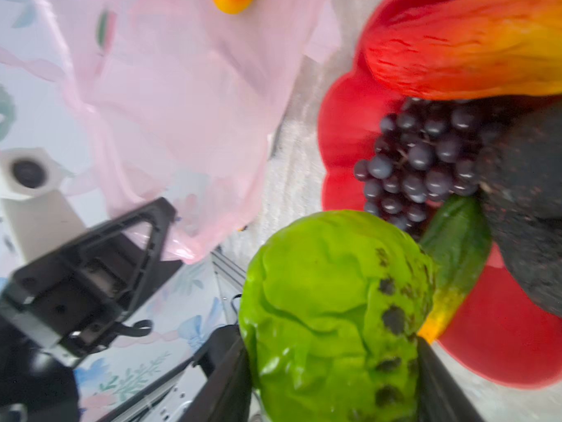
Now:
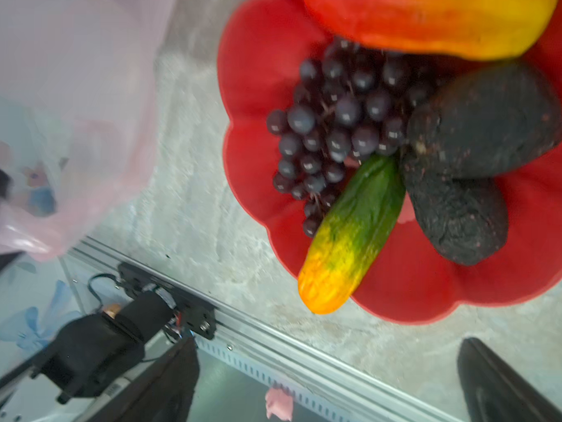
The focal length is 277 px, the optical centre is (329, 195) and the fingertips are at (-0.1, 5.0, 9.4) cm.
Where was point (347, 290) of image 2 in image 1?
[430, 332]
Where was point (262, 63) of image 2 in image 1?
[351, 122]
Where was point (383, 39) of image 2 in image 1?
[441, 93]
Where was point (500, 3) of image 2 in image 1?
[553, 44]
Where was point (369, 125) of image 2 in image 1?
[442, 168]
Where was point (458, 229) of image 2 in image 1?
[549, 275]
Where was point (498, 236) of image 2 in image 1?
out of view
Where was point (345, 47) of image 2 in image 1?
[417, 101]
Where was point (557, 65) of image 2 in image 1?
out of view
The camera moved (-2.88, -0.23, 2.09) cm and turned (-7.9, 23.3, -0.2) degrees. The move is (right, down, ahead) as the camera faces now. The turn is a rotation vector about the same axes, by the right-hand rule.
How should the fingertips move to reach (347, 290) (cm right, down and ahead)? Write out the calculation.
Match in image 1: (430, 332)
Lens distortion: small
With the camera's turn undone = (430, 332) rotated by (7.9, -23.3, 0.2) degrees = (311, 281)
Disparity in x = 311 - 347 = -36 px
Pixels from centre = 311 - 329 = -18 px
Depth = (focal length · move right - pixels from centre · move ahead) / disparity = (277 · (-2.88) - (-18) · 2.09) / (-36) = (-797.76 - (-37.62)) / (-36) = -760.14 / (-36) = 21.1 cm
Right of the camera ≈ 1.4 cm
Down from the camera ≈ 6.8 cm
From the fingertips = (right, down, depth) - fingertips = (1.4, 6.8, 21.1) - (-0.1, 5.0, 9.4) = (1.5, 1.8, 11.7) cm
If I closed now, would that point be between the fingertips? no
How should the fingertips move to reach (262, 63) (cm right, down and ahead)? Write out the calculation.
Match in image 1: (351, 122)
Lens distortion: small
With the camera's turn undone = (351, 122) rotated by (7.9, -23.3, 0.2) degrees = (233, 73)
Disparity in x = 233 - 262 = -29 px
Pixels from centre = 233 - 329 = -96 px
Depth = (focal length · move right - pixels from centre · move ahead) / disparity = (277 · (-2.88) - (-96) · 2.09) / (-29) = (-797.76 - (-200.64)) / (-29) = -597.12 / (-29) = 20.6 cm
Right of the camera ≈ -4.9 cm
Down from the camera ≈ -9.2 cm
From the fingertips = (right, down, depth) - fingertips = (-4.9, -9.2, 20.6) - (-0.1, 5.0, 9.4) = (-4.8, -14.2, 11.2) cm
If I closed now, would that point be between the fingertips? no
